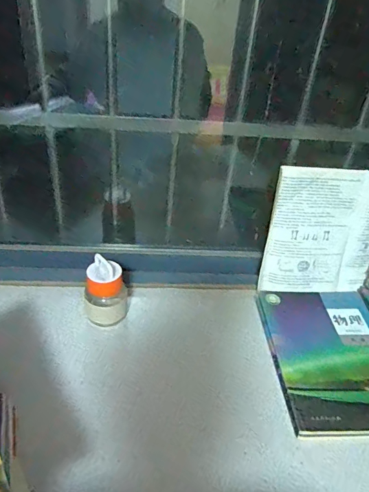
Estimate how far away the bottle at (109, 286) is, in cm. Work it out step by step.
Endpoints: (100, 254), (100, 326)
Physical size: about 13.2 cm
Size in the image = 326 - 254 = 72 px
Focal length: about 390 px
Distance = focal length * physical size / size in the image = 390 * 13.2 / 72 = 71.5 cm
